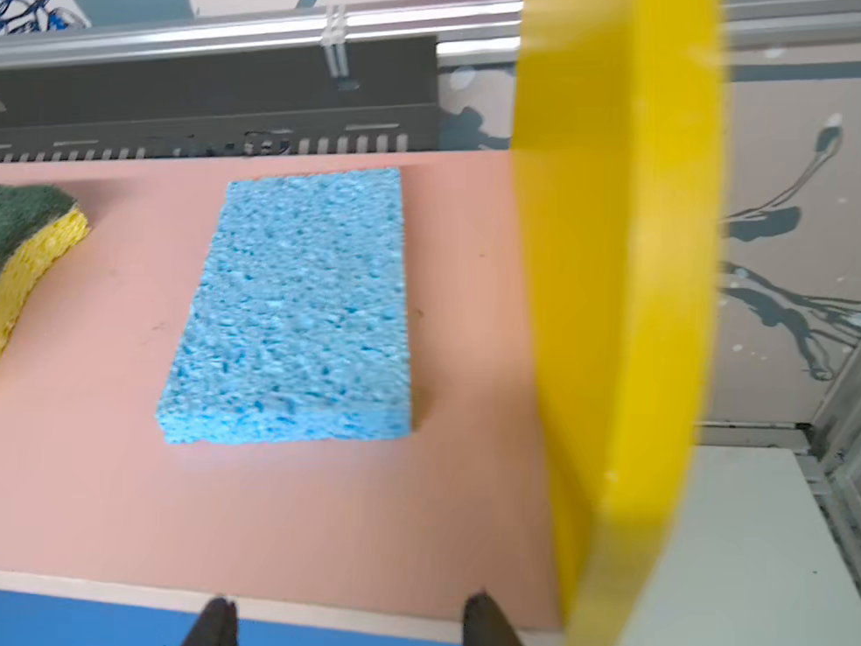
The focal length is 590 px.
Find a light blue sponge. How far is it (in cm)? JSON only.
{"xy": [290, 366], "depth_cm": 17.9}
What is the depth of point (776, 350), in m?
0.569
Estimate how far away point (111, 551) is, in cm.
15.8
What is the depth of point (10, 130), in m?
0.467
